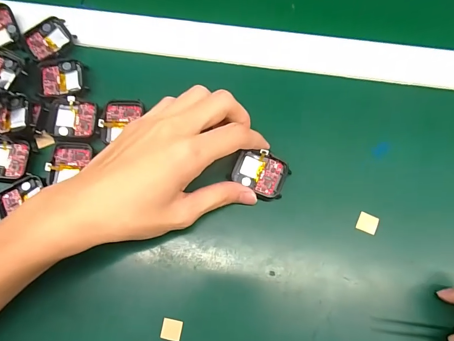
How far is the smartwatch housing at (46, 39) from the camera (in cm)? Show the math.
Endpoints: (29, 52), (66, 27)
True size: about 4.3 cm
Apparent size = sqrt((66 - 29)^2 + (52 - 27)^2) = 45 px
Focal length: about 310 px
Depth = focal length * true size / apparent size = 310 * 4.3 / 45 = 29.6 cm
